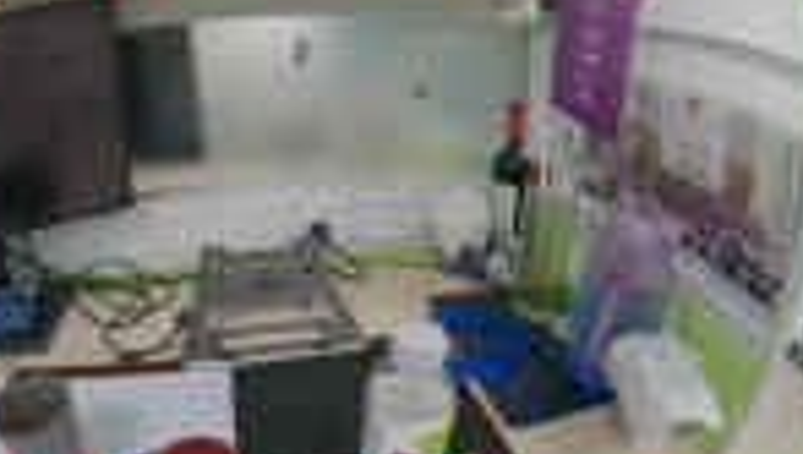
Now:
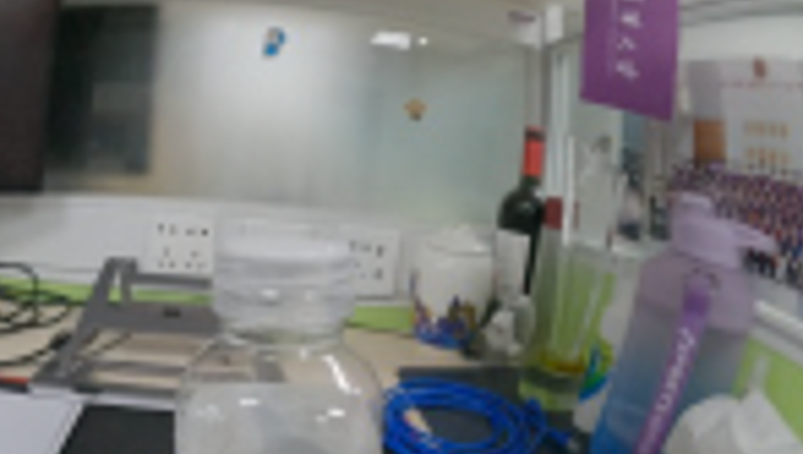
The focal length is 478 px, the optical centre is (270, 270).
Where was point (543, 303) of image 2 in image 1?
[528, 243]
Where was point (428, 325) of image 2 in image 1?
[446, 263]
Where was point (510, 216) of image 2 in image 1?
[501, 171]
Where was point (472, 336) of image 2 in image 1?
[477, 265]
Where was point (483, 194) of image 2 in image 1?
[478, 143]
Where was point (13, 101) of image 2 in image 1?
[95, 140]
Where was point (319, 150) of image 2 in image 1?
[347, 133]
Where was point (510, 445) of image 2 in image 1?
[509, 352]
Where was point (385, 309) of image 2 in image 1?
[409, 247]
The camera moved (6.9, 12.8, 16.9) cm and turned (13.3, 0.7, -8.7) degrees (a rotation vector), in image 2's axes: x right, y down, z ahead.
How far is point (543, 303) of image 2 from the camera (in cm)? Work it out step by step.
Same point in image 1: (528, 243)
Lens distortion: too large to triangulate
Depth by eye ≈ 44.0 cm
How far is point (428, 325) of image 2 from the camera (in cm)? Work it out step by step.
Same point in image 1: (446, 263)
Lens distortion: too large to triangulate
Depth by eye ≈ 53.0 cm
